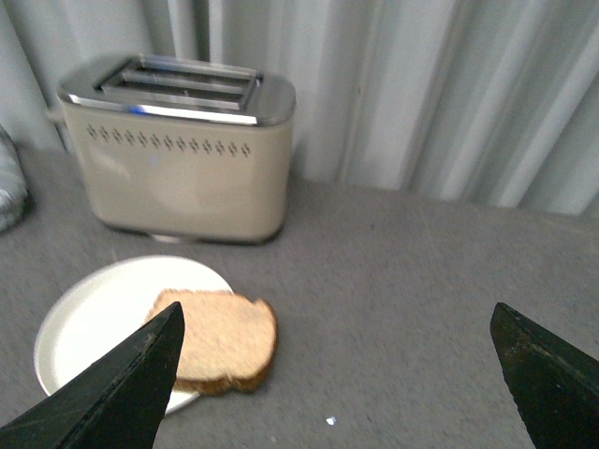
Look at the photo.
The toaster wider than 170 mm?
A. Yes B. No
A.
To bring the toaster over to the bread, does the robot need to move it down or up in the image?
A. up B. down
B.
